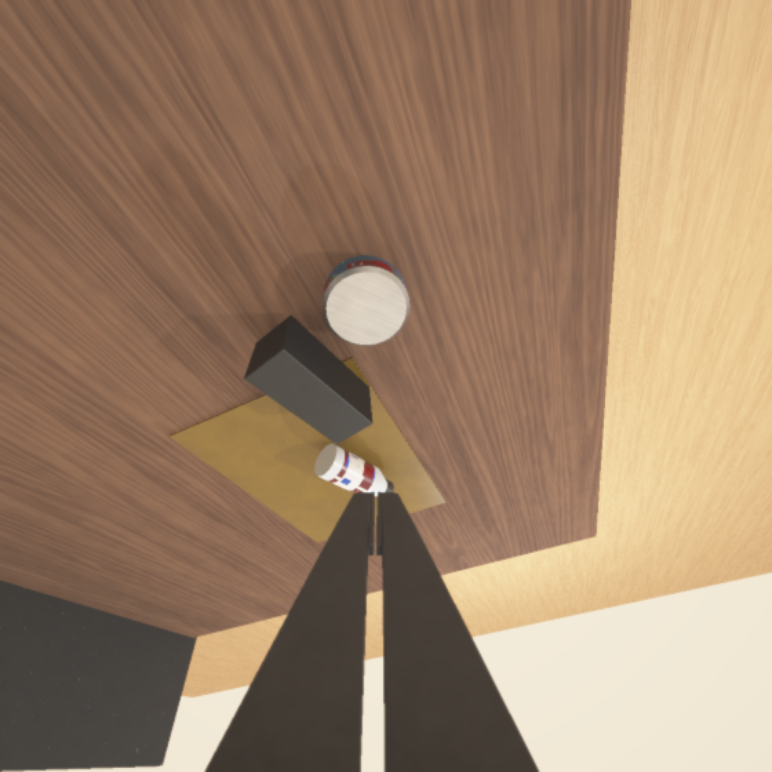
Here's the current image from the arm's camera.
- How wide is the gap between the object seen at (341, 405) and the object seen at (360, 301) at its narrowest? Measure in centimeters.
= 3
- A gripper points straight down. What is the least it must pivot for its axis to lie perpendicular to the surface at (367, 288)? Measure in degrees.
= 0
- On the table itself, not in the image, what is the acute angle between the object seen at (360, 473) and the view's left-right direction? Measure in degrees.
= 46
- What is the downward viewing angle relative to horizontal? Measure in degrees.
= 49
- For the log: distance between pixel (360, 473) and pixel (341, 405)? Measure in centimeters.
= 16
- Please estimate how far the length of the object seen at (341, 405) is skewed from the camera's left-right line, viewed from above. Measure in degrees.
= 54
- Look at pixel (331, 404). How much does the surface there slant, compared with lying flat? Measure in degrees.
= 0
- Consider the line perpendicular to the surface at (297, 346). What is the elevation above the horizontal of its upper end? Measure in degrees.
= 0
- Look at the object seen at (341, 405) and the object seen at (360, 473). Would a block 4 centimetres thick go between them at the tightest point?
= yep
